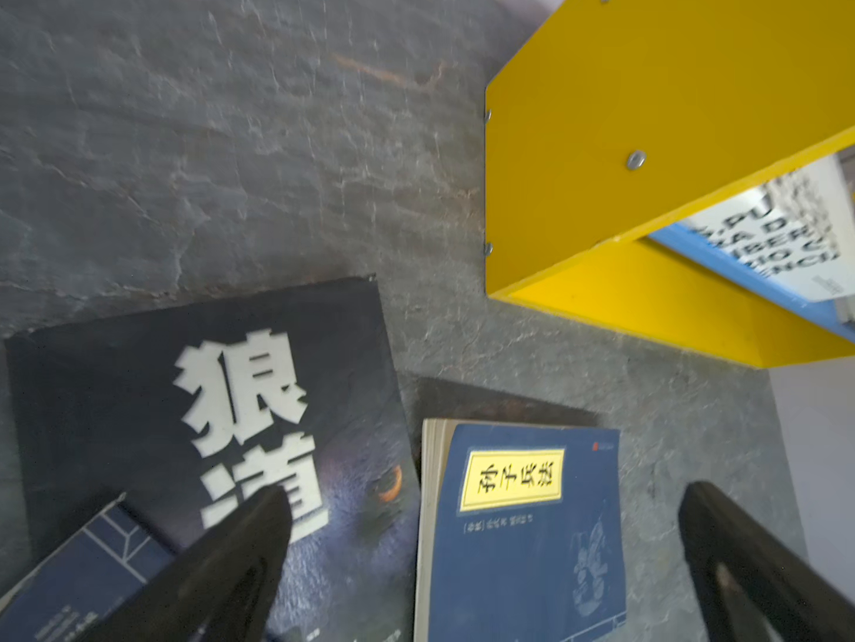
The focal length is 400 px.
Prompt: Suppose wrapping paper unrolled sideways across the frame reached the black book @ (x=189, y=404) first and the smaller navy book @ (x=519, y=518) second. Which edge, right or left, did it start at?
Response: left

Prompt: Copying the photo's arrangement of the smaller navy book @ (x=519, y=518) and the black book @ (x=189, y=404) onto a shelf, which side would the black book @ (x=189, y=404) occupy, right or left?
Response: left

